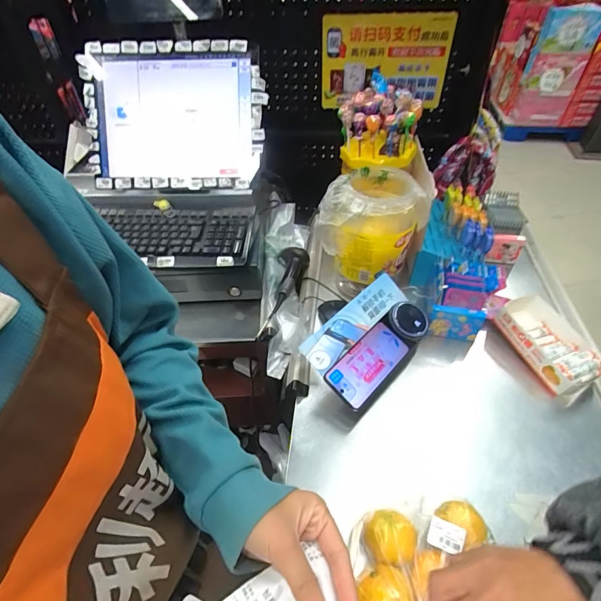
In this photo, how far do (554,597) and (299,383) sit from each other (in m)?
0.420

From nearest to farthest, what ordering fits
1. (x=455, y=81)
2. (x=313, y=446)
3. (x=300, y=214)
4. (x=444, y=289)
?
(x=313, y=446) < (x=444, y=289) < (x=455, y=81) < (x=300, y=214)

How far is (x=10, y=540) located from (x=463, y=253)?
801 mm

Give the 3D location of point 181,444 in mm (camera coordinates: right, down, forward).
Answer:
(-101, 122, 308)

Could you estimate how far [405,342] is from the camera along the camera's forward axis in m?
0.623

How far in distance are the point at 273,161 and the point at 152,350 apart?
91.9 cm

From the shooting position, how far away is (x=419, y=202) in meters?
0.641

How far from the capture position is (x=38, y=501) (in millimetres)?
183

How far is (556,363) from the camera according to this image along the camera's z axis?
23.35 inches

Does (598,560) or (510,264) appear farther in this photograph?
(510,264)

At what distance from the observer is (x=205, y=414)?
1.049 ft

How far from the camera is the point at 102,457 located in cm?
21.8

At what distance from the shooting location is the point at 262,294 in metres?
0.746

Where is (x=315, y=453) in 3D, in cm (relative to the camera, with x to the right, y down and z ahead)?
(2.4, 23.6, 56.2)

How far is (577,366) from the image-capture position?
1.902 feet

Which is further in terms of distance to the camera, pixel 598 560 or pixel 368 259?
pixel 368 259

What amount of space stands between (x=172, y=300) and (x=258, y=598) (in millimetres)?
257

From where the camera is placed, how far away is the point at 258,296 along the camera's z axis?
0.756m

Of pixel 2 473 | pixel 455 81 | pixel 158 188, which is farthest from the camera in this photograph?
pixel 455 81

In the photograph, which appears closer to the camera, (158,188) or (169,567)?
(169,567)

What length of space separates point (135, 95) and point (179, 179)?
198 millimetres

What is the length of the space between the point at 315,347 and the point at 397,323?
16.1 centimetres

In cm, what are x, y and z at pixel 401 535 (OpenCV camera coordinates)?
(11.8, 27.3, 42.4)
